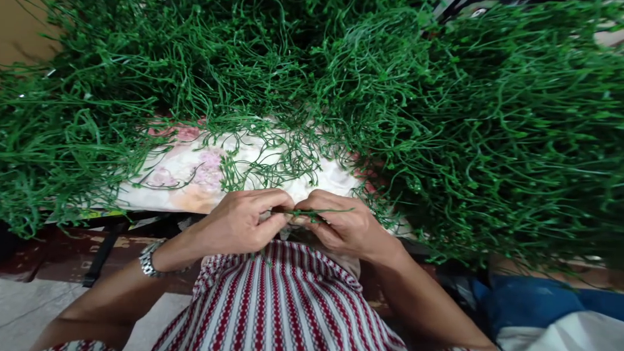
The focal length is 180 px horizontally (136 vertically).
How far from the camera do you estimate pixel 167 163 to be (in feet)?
0.840

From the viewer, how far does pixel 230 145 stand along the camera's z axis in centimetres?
29.6

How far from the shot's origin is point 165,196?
0.784 ft

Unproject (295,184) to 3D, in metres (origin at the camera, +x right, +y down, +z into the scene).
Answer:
(-0.028, 0.019, 0.293)

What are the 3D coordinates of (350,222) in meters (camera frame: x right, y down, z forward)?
(0.033, 0.057, 0.178)

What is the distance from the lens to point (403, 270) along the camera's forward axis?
214 millimetres

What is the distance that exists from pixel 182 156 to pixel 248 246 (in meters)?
0.236

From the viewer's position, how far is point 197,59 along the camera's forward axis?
232mm

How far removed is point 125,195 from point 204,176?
126 millimetres

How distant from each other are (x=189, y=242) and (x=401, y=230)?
11.23 inches

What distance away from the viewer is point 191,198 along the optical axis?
246 mm

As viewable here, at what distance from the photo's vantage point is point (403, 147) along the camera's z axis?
264 mm

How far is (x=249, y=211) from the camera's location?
0.152m

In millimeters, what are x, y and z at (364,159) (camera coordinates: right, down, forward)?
(84, -37, 327)

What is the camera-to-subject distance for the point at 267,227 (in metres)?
0.165

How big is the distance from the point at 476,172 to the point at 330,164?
172mm

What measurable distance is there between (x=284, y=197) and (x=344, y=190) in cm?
15.6

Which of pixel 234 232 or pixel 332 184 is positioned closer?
pixel 234 232

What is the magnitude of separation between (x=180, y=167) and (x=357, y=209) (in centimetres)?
27.6
